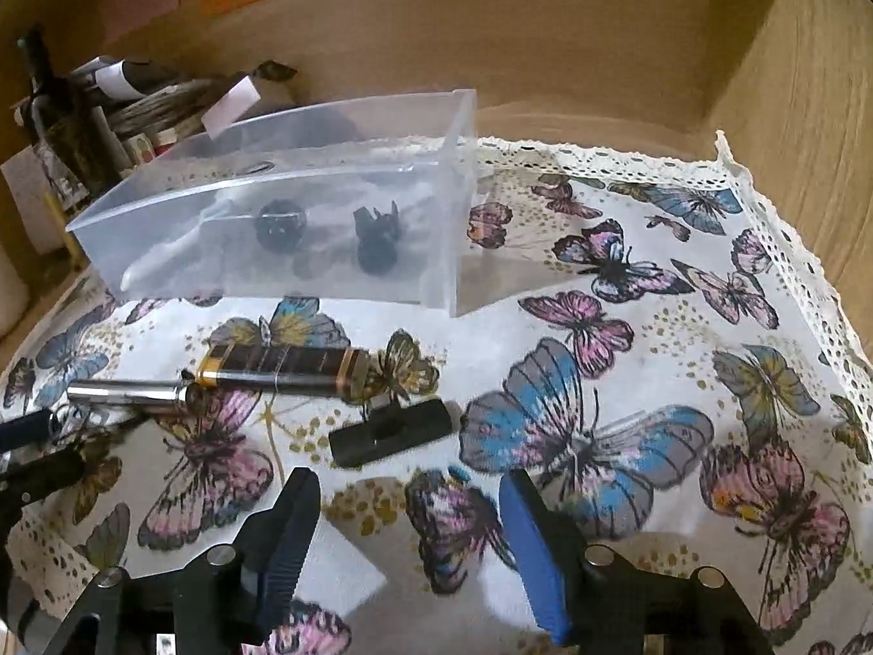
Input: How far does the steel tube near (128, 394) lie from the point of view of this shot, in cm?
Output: 16.1cm
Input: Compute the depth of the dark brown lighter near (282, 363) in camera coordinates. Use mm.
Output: 161mm
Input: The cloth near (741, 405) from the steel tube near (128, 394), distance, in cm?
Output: 27.3cm
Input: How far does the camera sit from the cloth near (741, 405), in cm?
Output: 11.7cm
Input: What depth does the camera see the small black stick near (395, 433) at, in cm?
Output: 14.4cm
